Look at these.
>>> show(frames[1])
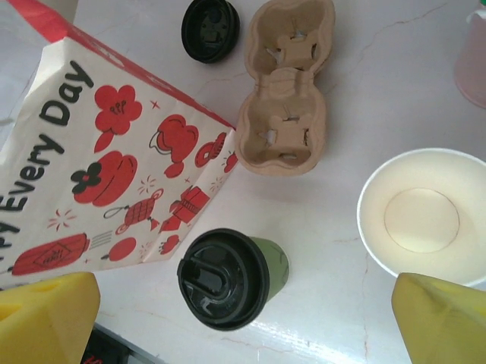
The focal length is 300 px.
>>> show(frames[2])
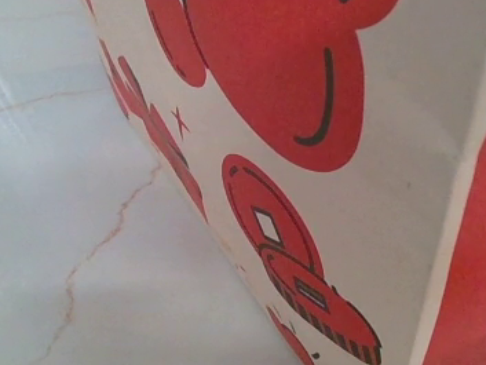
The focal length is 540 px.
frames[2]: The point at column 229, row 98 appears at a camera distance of 4.2 inches.
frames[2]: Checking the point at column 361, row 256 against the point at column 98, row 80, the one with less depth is the point at column 361, row 256.
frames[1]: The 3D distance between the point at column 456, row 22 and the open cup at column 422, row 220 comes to 8.3 inches.
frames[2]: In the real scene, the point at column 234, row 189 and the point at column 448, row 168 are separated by 3.2 inches, point to point.
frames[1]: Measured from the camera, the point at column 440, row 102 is 11.9 inches away.
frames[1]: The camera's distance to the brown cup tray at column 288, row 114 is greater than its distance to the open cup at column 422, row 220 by 3.3 inches.
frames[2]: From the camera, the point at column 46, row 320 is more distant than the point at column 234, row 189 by 2.3 inches.
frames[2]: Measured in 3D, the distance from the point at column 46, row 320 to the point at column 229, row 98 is 5.0 inches.
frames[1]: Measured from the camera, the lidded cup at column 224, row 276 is 10.0 inches away.
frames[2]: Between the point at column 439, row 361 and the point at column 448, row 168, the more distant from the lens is the point at column 439, row 361.
